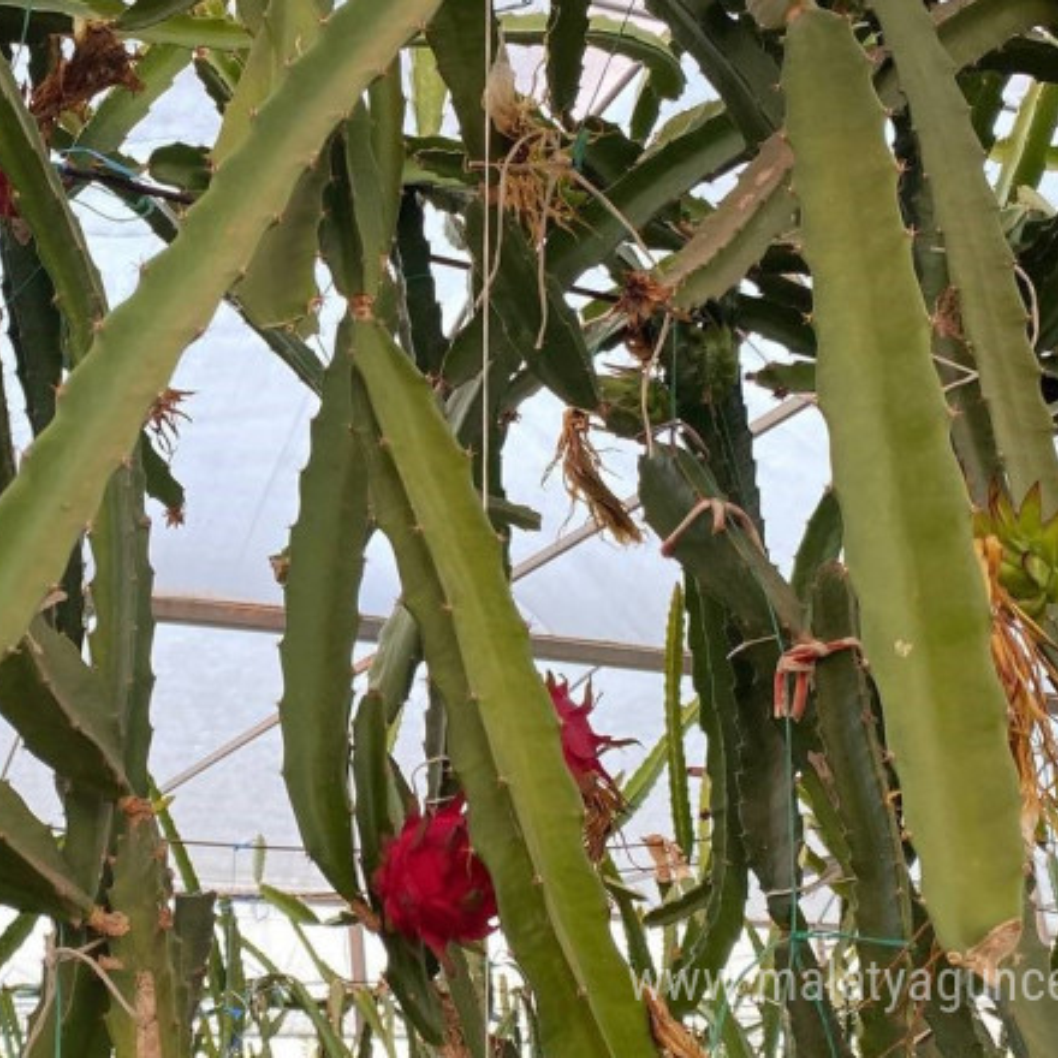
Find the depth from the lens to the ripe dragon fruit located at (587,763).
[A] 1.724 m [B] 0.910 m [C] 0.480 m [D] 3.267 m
A
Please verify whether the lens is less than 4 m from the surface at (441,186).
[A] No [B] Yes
B
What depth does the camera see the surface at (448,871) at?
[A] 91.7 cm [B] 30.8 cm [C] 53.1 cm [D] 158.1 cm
D
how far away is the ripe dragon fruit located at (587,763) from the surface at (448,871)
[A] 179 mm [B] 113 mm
A
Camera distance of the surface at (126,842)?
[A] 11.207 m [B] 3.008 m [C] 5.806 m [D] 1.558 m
D
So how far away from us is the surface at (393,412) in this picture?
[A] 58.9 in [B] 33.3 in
A
